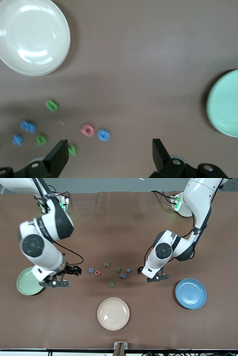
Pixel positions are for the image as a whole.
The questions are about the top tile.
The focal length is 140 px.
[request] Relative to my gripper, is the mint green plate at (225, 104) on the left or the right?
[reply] right
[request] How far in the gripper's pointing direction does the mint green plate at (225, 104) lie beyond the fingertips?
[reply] 0.245 metres
